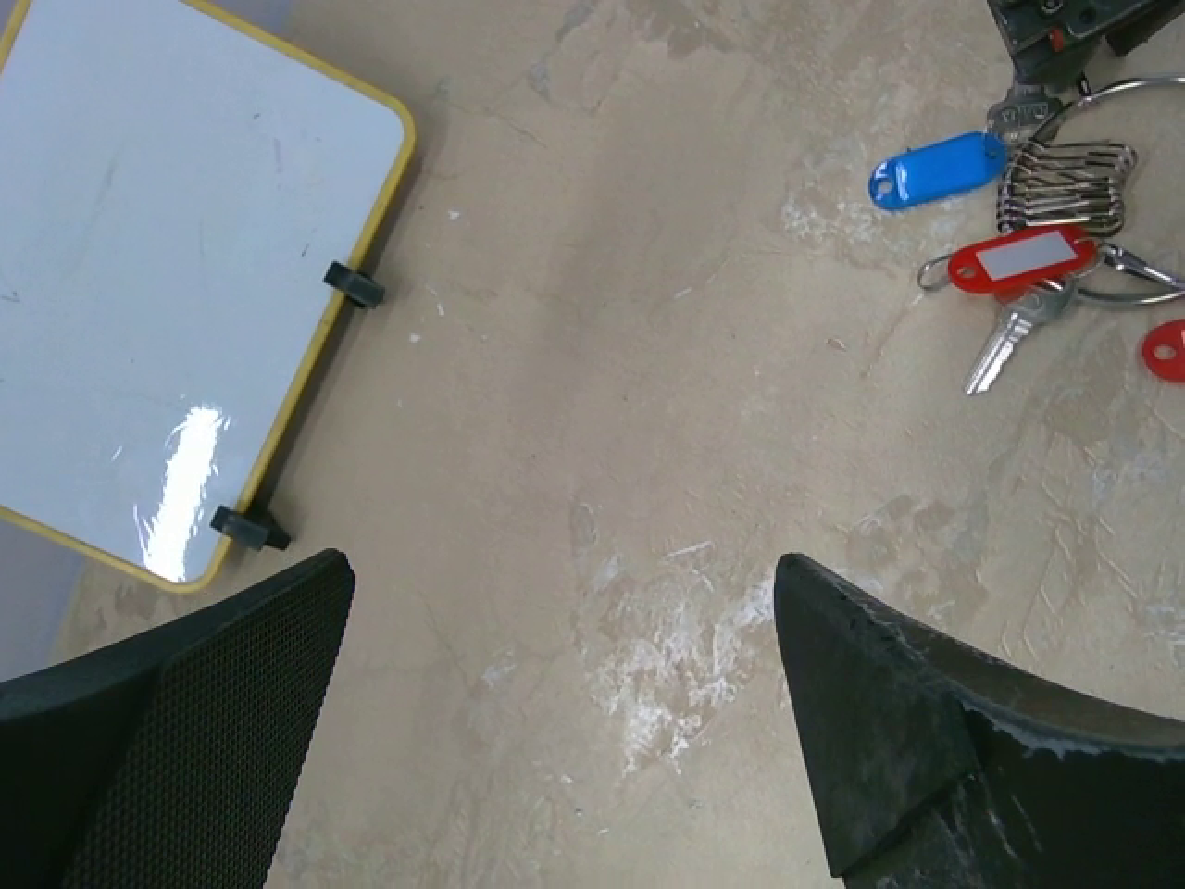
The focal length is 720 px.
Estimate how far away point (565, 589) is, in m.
0.329
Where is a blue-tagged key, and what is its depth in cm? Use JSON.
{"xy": [960, 165], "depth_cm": 27.6}
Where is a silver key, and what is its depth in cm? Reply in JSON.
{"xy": [1043, 304], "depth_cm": 25.8}
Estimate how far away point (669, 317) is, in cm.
32.7
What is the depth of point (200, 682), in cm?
9.1
